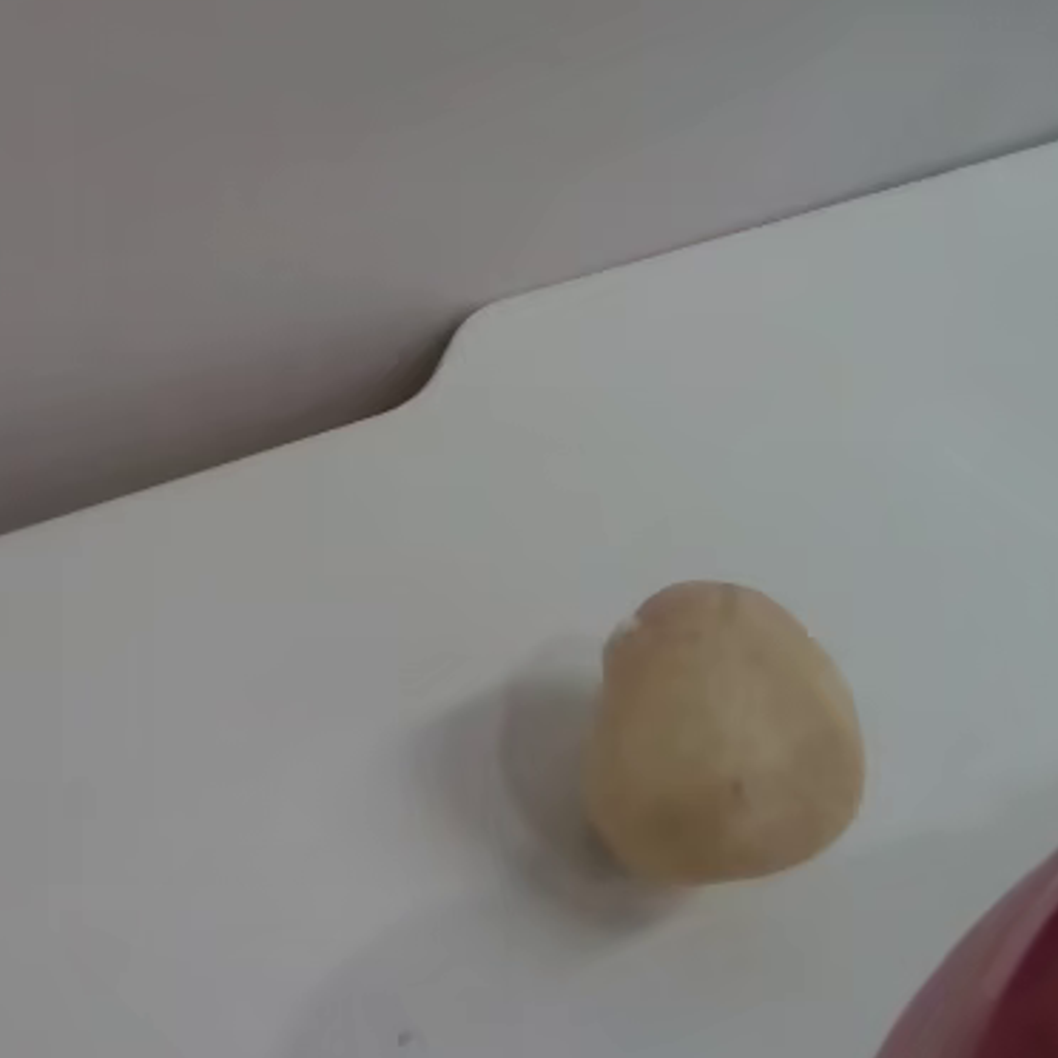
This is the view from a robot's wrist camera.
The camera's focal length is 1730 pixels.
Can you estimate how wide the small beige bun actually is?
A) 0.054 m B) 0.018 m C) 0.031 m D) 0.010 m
A
